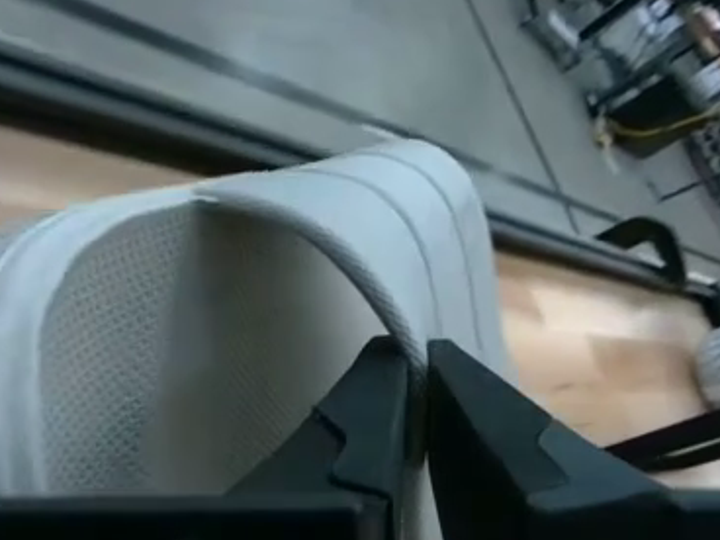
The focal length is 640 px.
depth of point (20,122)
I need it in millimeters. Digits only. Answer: 214
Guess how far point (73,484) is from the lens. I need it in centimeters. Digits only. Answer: 10.3
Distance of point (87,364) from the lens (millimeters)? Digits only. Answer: 106
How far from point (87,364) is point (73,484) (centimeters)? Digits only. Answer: 1.9
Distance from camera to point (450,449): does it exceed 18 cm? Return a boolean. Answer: False
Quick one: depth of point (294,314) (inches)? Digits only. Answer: 5.4
